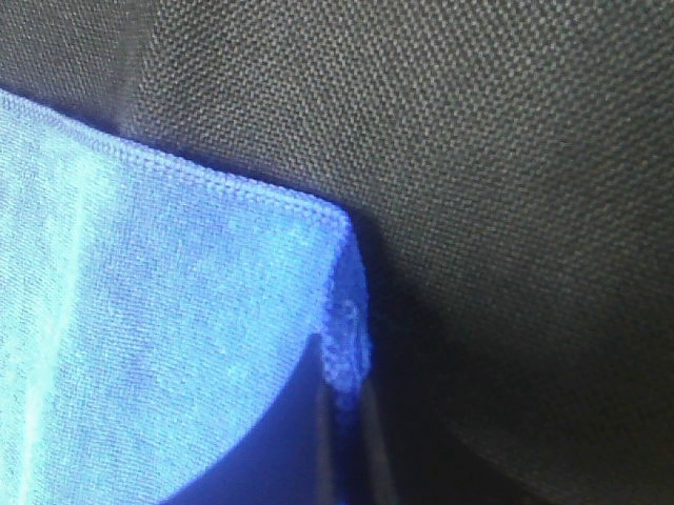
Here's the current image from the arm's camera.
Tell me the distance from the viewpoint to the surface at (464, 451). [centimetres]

7.3 cm

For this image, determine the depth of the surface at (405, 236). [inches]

4.2 in

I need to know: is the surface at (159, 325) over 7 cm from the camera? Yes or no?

Yes

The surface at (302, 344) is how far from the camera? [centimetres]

11.7 cm

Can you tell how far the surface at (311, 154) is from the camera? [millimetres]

112 mm

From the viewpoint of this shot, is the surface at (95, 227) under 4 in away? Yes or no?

No

